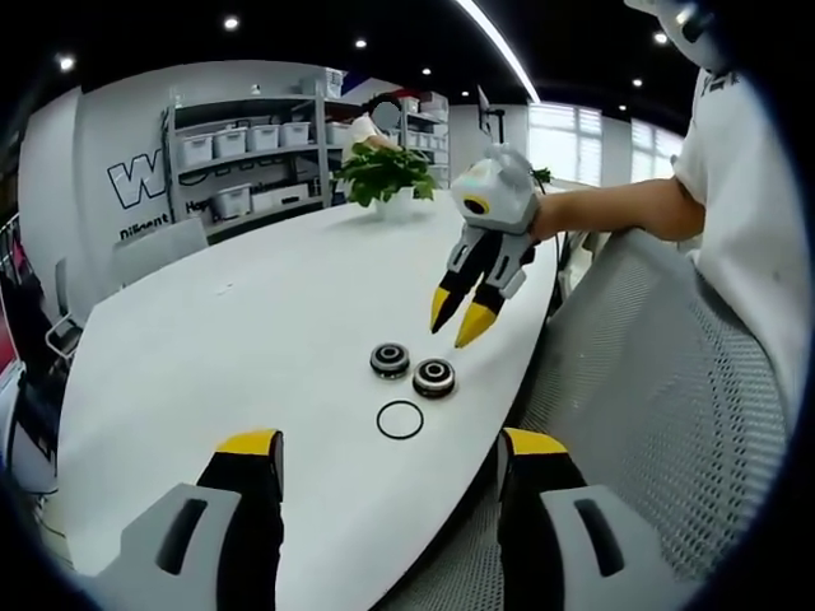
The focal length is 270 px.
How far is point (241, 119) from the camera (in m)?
1.824
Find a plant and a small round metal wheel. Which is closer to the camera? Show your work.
Plant: pixel (377, 172), depth ~ 84.2 cm
Small round metal wheel: pixel (389, 357), depth ~ 28.1 cm
Comparison: 28.1 < 84.2
Answer: small round metal wheel
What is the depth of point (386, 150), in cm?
83.8
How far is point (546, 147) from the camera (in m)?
4.161
